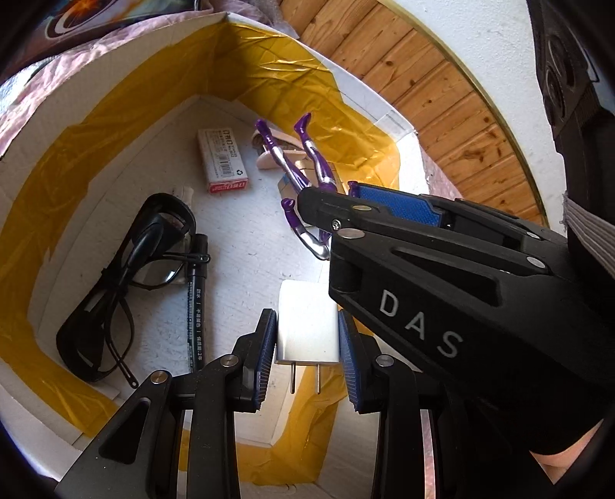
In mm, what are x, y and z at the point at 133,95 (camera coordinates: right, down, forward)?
(-124, -116, 108)

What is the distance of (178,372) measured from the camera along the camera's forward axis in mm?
140

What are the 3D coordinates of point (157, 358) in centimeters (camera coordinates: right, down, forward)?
(-10.5, 7.5, 13.5)

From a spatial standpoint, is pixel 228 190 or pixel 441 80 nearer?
pixel 228 190

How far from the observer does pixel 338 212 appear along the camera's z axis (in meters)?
0.092

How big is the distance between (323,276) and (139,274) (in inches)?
6.35

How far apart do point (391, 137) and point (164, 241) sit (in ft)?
0.739

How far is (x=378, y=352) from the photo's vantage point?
0.276 ft

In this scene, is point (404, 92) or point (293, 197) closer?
point (293, 197)

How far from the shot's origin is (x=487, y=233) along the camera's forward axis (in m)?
0.087

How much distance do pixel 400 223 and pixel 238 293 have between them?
0.490 feet

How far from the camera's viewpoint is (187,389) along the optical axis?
0.065 meters

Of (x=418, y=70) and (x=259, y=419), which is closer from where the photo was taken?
(x=259, y=419)

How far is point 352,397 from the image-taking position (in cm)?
7.3

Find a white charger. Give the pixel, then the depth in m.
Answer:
(308, 332), 0.107 m

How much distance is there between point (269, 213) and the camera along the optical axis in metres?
0.220

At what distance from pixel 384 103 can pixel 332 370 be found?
0.231 metres

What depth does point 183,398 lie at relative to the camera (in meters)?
0.062
